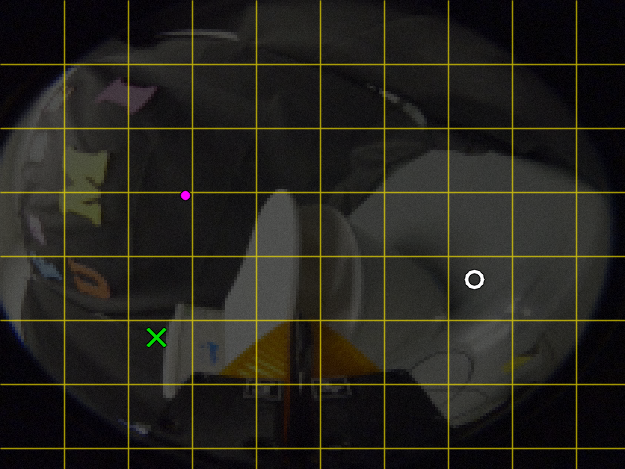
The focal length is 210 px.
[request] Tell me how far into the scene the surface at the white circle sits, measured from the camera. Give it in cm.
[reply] About 38.3 centimeters.
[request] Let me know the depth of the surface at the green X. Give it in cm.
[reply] About 98.4 centimeters.
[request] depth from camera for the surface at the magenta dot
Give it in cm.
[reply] About 77.9 centimeters.
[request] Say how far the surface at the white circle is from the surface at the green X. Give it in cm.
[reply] About 176.3 centimeters.
